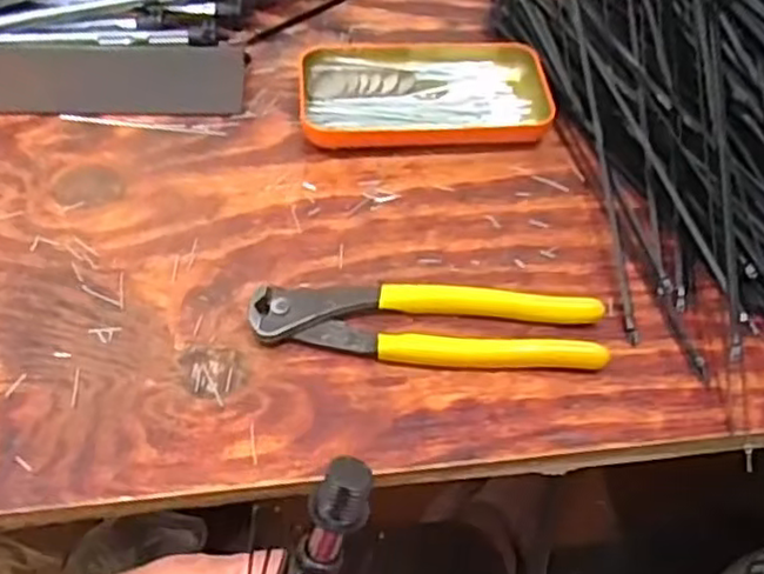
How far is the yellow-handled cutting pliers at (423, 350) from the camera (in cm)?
37.7
